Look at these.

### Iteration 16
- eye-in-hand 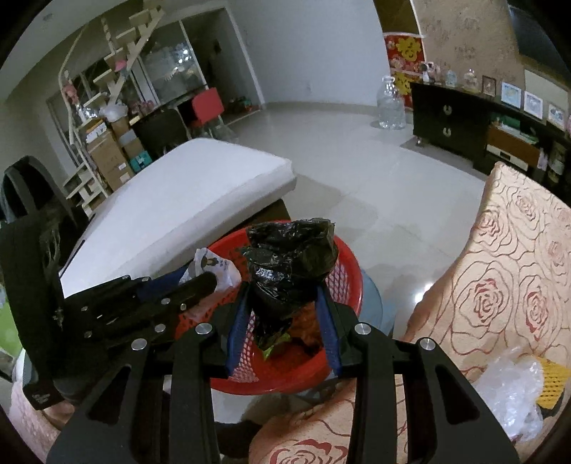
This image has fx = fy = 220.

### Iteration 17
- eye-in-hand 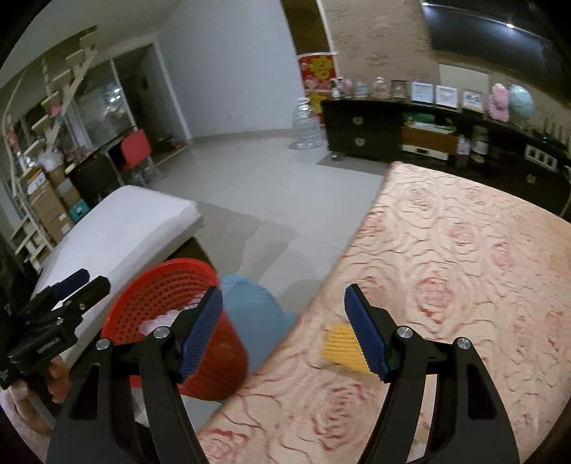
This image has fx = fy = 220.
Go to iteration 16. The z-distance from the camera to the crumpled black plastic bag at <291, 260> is 10.2 cm.
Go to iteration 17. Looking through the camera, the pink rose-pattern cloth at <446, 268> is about 25.8 cm away.
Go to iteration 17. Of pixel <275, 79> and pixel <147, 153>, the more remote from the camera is pixel <147, 153>.
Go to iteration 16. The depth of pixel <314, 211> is 102.0 cm.
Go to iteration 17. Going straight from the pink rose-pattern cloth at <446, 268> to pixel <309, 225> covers 78.9 cm.
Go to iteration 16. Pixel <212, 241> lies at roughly 48.3 cm from the camera.
